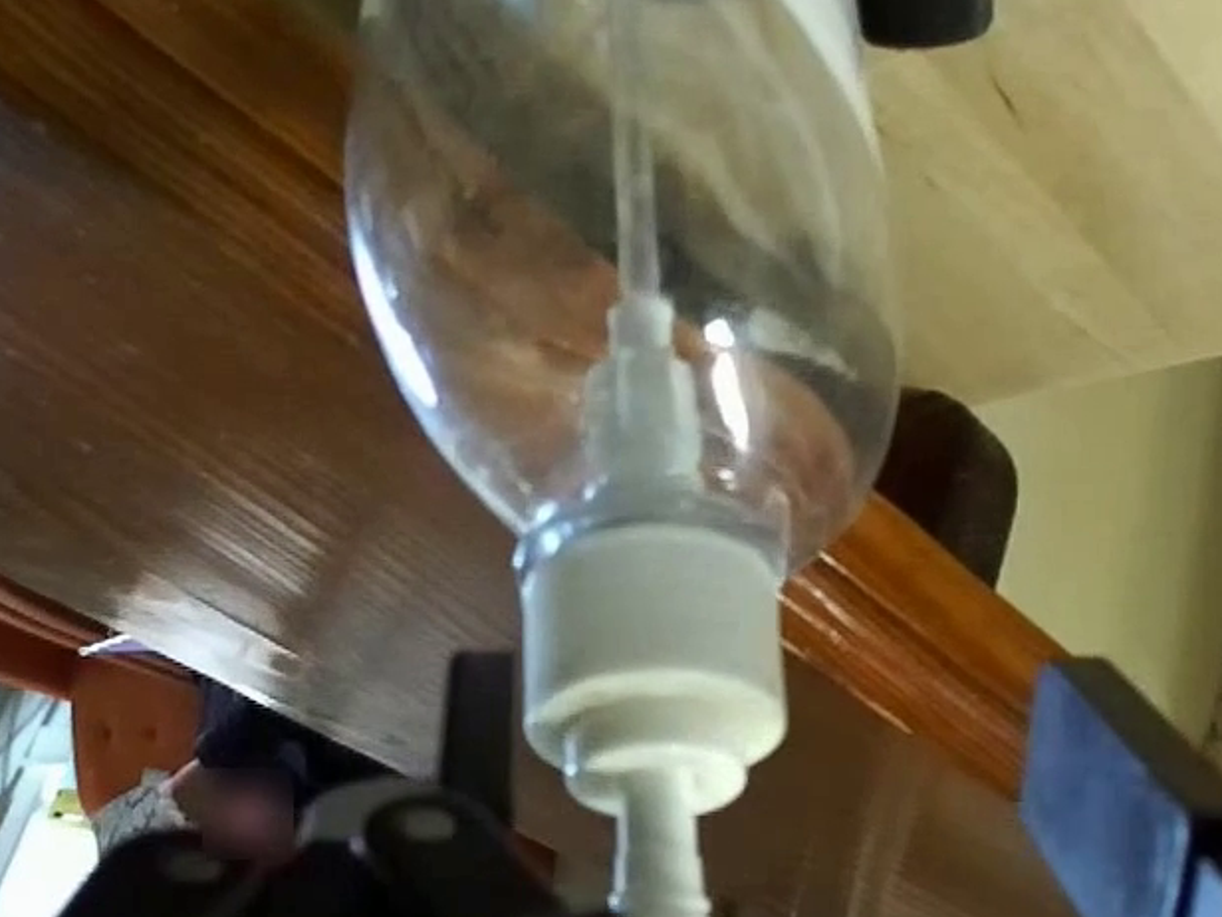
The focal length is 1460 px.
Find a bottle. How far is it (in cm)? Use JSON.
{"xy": [617, 189], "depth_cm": 17.2}
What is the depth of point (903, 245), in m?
0.43
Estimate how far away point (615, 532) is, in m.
0.16
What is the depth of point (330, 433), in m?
0.29
